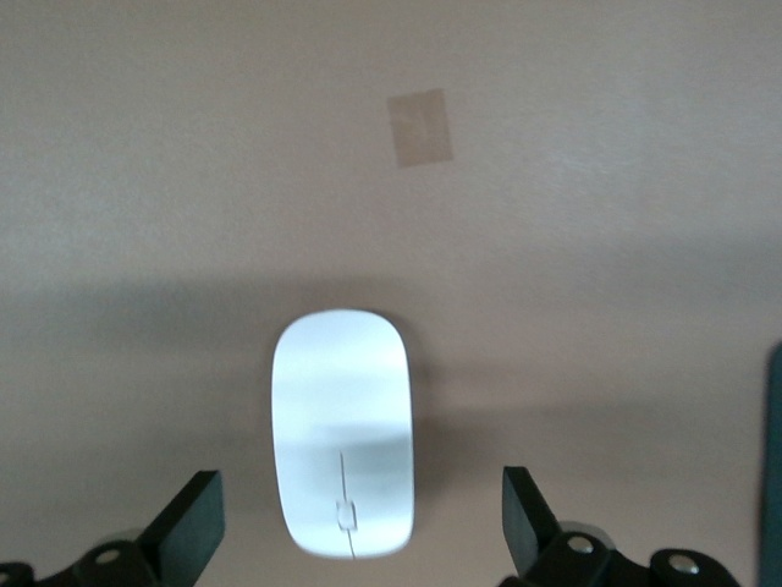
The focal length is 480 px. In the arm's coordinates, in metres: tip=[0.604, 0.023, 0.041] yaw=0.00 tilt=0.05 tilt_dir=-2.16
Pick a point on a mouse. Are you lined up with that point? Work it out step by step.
Mouse: at (340, 428)
Going straight down, the gripper lands at: (372, 436)
Error right in the image ≈ -0.014 m
Error up in the image ≈ 0.003 m
Image right, in the arm's axes = (cos(yaw), sin(yaw)) = (cos(0.00), sin(0.00)) = (1.000, 0.000)
Image up, in the arm's axes = (-sin(yaw), cos(yaw)) = (0.000, 1.000)
Move = error right × image right + error up × image up = -0.014 × (1.000, 0.000) + 0.003 × (0.000, 1.000) = (-0.014, 0.003) m
New position = tip + move = (0.604, 0.023) + (-0.014, 0.003) = (0.590, 0.026) m
Distance to move = √((-0.014)² + 0.003²) = 0.014 m
Lined up (within 0.02 m)? 0.014 < 0.02, so yes
